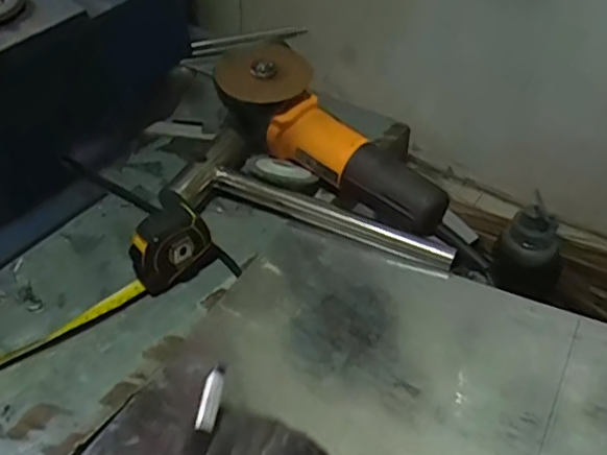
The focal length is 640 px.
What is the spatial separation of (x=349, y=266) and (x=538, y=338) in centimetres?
17.9

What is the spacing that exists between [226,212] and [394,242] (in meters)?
0.180

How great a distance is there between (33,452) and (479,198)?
3.869 ft

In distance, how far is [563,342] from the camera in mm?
534

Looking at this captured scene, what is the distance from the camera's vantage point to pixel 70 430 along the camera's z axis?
0.495m

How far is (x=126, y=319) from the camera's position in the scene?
1.860ft

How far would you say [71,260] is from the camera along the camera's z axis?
62.2 centimetres

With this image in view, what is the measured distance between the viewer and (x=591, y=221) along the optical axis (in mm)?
1384

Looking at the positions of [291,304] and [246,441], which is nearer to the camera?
[246,441]

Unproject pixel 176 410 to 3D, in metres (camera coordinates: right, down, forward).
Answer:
(-0.096, 0.138, 0.483)

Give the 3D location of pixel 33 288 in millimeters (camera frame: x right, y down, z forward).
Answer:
(-252, 57, 598)

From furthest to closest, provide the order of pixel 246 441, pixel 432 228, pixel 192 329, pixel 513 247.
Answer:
pixel 513 247 > pixel 432 228 > pixel 192 329 > pixel 246 441

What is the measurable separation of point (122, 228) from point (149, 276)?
3.51 inches

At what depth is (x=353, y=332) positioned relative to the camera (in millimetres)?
548

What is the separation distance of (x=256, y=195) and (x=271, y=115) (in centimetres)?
9.5

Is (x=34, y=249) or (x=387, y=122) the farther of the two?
(x=387, y=122)

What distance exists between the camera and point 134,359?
0.541 m

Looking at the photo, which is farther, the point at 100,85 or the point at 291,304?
the point at 100,85

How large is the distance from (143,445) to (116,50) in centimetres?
44.8

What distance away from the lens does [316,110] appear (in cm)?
70.8

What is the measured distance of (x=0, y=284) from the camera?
601mm

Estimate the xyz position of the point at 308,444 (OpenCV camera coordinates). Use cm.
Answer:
(0.3, 12.5, 36.9)

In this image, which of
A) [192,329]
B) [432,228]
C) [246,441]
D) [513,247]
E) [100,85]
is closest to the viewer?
[246,441]
